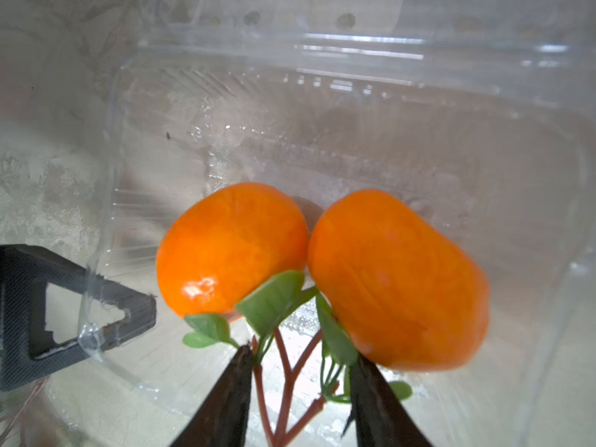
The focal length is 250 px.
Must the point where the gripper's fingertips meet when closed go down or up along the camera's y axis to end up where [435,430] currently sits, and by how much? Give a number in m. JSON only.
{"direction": "down", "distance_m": 0.050}

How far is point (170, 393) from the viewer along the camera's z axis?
0.600 ft

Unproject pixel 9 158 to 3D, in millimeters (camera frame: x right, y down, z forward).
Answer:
(-250, -53, 219)

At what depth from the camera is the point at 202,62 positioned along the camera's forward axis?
0.155m

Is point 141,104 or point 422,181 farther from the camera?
point 141,104

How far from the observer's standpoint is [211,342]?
0.322 feet

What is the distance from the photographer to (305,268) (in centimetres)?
11.2

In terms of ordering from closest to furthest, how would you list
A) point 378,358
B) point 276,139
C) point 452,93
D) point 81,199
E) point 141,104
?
point 378,358, point 452,93, point 276,139, point 141,104, point 81,199

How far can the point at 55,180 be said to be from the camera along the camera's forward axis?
0.202 meters

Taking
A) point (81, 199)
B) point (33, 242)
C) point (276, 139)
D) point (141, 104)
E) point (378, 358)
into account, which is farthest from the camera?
point (33, 242)

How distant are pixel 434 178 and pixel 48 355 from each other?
211 millimetres

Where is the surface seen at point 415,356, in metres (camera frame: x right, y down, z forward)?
(0.037, 0.039, 0.079)

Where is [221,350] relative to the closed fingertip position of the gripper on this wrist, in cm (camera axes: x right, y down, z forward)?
(-5.3, 2.9, 7.4)

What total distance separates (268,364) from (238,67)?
0.557 feet

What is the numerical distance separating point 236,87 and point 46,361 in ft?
0.555

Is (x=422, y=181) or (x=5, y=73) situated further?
(x=5, y=73)

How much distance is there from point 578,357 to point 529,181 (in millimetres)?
78

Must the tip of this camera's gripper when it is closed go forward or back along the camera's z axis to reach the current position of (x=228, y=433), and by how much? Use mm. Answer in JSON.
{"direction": "back", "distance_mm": 26}

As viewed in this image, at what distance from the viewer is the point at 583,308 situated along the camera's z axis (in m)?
0.110

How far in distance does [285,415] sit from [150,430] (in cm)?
15.3

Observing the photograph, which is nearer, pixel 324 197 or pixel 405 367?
pixel 405 367

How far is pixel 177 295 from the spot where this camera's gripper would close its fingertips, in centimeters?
5.4

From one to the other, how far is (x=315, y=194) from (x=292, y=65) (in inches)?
2.65

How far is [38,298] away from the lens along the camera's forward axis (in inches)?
5.33

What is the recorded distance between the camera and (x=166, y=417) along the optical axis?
0.185 metres

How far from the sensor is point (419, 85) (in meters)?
0.120

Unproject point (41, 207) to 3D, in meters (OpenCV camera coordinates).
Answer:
(-0.212, -0.013, 0.209)
